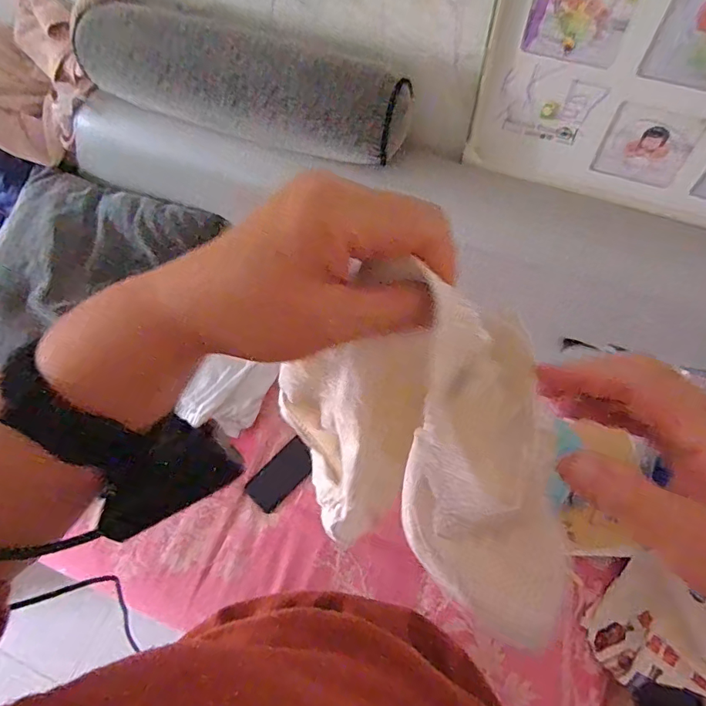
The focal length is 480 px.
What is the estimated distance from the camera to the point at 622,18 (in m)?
0.638

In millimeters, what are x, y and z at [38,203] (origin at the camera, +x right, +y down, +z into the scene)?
(-667, -317, 1037)

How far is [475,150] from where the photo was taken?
2.849 feet

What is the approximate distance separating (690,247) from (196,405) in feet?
3.144

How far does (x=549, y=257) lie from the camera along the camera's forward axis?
3.143ft

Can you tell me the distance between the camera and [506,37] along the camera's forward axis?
706 mm

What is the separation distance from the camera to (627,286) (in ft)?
2.976

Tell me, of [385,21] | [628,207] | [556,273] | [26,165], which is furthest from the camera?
[26,165]

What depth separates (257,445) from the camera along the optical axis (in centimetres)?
95.5

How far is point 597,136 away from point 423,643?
2.571 feet

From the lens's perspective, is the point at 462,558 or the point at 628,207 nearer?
the point at 462,558

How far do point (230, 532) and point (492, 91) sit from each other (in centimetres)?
88.4

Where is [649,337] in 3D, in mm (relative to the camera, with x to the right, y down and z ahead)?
(559, -28, 890)

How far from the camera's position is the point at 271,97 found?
793mm

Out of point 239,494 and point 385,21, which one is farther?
point 239,494

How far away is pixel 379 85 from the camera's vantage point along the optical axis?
0.766m

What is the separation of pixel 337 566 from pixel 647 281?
30.41 inches

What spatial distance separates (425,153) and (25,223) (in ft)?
2.775

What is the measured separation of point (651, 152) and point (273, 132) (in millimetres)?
619

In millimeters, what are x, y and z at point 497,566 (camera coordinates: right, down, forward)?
(83, 123, 270)

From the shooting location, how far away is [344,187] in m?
0.177

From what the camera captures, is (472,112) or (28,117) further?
(28,117)

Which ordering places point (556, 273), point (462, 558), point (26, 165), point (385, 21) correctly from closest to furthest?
1. point (462, 558)
2. point (385, 21)
3. point (556, 273)
4. point (26, 165)
